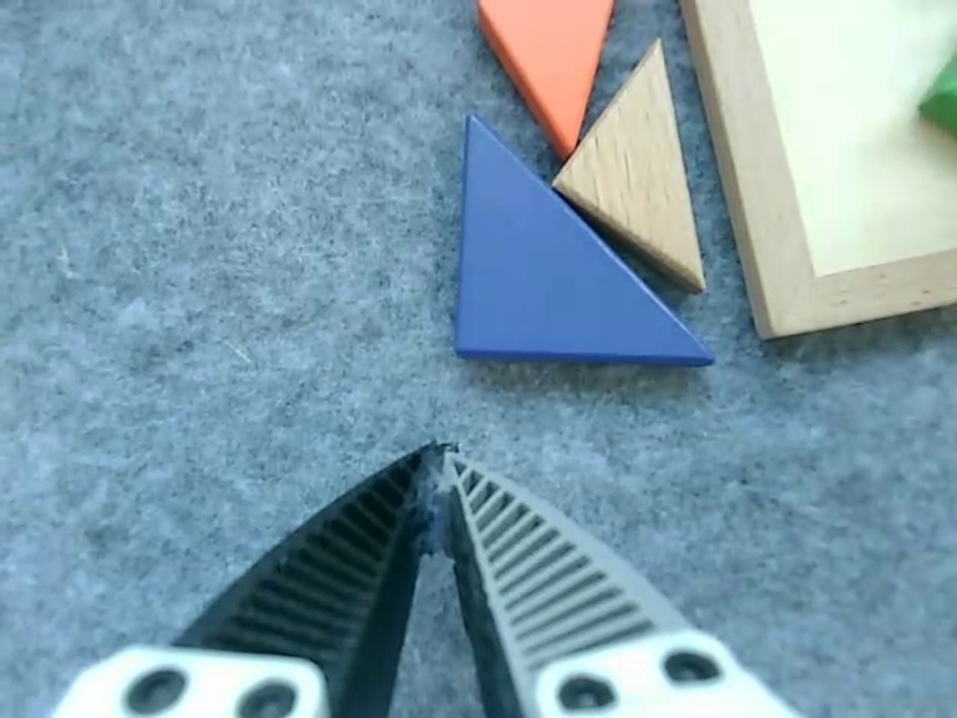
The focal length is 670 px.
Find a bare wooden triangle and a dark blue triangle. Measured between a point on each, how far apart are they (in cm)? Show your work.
Bare wooden triangle: at (636, 171), depth ≈ 12.0 cm
Dark blue triangle: at (546, 275), depth ≈ 12.0 cm
Difference in the image plane ≈ 2.4 cm
Depth difference = 12.0 − 12.0 = 0.0 cm
Total distance = √(difference in the image plane² + depth difference²) = √(2.4² + 0.0²) = 2.4 cm
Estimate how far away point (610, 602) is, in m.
0.084
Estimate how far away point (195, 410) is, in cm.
13.6
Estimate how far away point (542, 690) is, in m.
0.069
